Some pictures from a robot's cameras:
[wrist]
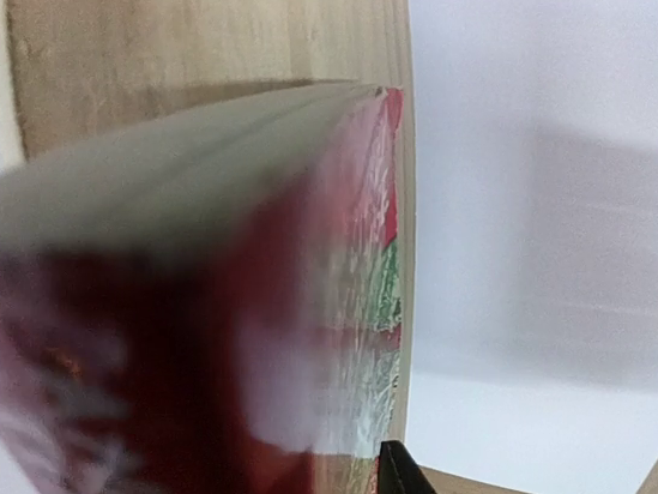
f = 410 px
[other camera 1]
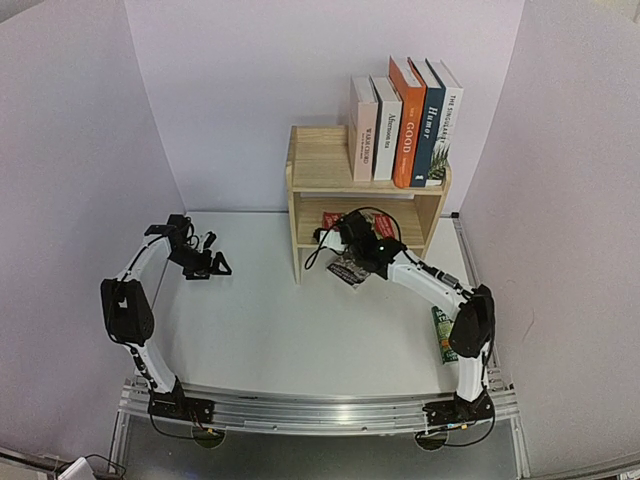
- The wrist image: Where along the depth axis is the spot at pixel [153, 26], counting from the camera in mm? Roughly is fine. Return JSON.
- {"estimate_mm": 73}
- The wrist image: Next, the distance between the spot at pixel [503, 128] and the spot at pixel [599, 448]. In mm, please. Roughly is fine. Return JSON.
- {"estimate_mm": 404}
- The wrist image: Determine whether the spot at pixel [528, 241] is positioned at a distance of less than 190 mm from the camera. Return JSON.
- {"estimate": false}
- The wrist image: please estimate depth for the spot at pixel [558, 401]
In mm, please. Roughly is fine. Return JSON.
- {"estimate_mm": 407}
